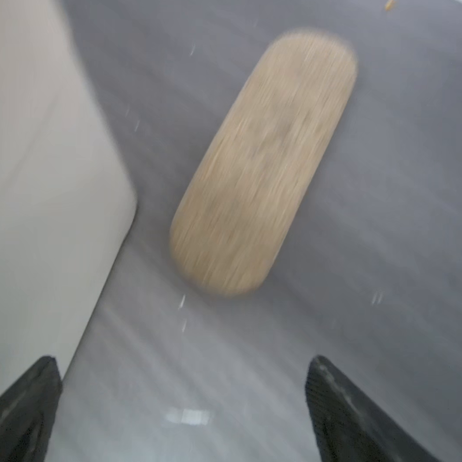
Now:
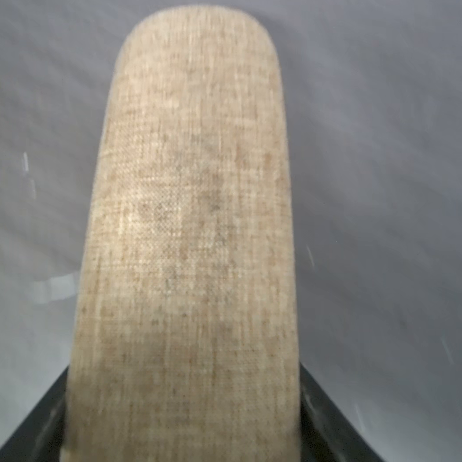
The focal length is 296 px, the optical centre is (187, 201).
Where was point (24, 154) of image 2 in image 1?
[183, 296]
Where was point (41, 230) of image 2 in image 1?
[184, 362]
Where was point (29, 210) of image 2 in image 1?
[178, 343]
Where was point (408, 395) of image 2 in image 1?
out of view
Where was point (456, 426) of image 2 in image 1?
out of view
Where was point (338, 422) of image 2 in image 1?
on the gripper
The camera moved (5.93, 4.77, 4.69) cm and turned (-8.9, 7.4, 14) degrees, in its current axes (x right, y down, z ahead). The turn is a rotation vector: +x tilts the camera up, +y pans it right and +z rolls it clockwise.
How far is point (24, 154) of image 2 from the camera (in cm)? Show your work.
Same point in image 1: (183, 296)
Lens distortion: small, but non-square pixels can throw off triangulation
Estimated depth ≈ 13.8 cm
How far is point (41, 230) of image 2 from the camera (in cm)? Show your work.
Same point in image 1: (184, 362)
Lens distortion: small, but non-square pixels can throw off triangulation
Estimated depth ≈ 13.4 cm
